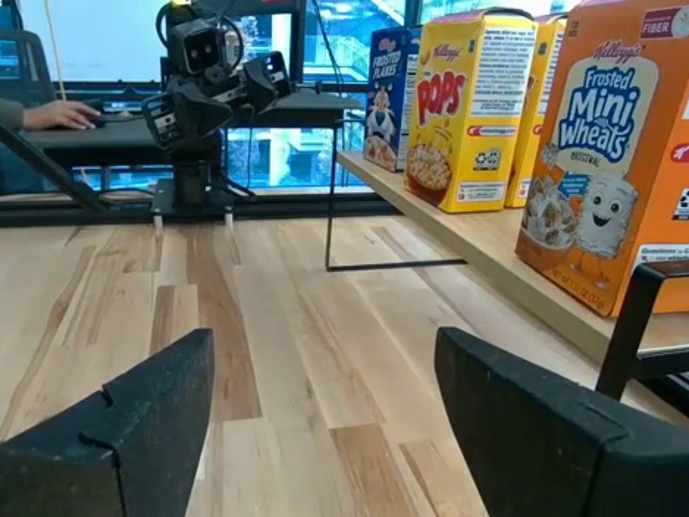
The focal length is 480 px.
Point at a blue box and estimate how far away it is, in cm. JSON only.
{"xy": [395, 43], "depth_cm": 42.8}
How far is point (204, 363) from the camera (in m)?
0.096
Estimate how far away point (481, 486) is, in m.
0.087
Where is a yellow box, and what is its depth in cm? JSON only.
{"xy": [476, 44], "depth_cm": 28.2}
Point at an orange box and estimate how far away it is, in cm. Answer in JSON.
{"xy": [639, 174], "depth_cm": 17.9}
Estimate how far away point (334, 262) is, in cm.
61.7
